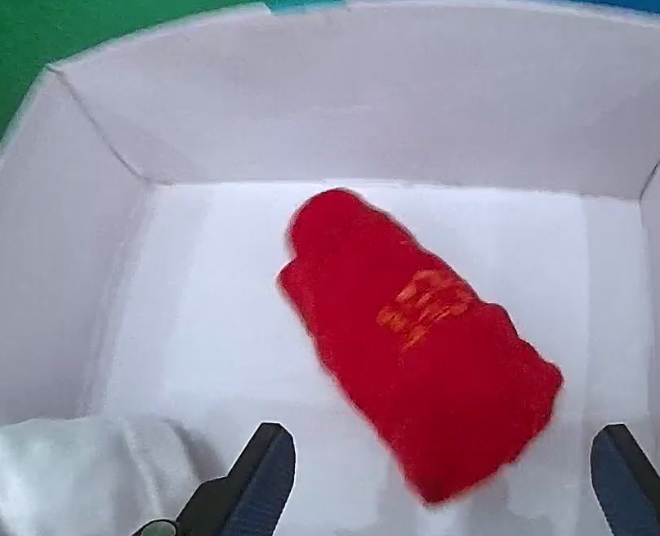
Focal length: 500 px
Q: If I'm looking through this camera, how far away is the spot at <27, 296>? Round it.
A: 22 centimetres
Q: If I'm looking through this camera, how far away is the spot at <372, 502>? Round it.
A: 20 centimetres
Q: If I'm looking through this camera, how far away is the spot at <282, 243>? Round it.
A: 26 centimetres
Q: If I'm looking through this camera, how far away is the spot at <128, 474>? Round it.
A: 19 centimetres
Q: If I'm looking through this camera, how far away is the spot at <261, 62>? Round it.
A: 20 centimetres
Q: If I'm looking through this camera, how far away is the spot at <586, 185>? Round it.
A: 22 centimetres
